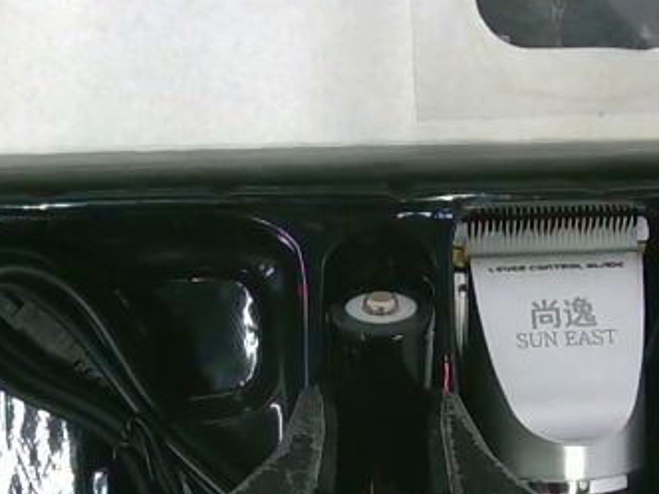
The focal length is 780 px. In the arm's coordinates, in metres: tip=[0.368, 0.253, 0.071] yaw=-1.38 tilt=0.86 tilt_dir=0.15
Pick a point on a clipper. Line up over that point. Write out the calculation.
Clipper: at (548, 274)
Going straight down, the gripper lands at: (391, 409)
Error right in the image: about 0.034 m
Error up in the image: about 0.026 m
Image right, in the arm's axes = (cos(yaw), sin(yaw)) = (cos(-1.38), sin(-1.38)) = (0.190, -0.982)
Image up, in the arm's axes = (-sin(yaw), cos(yaw)) = (0.982, 0.190)
Move = error right * image right + error up * image up = 0.034 * (0.190, -0.982) + 0.026 * (0.982, 0.190) = (0.032, -0.028) m
Goal = tip + move = (0.368, 0.253) + (0.032, -0.028) = (0.400, 0.225) m
Distance to move = sqrt(0.032^2 + (-0.028)^2) = 0.043 m
Lined up before moving (within 0.02 m)? 0.043 >= 0.02, so no
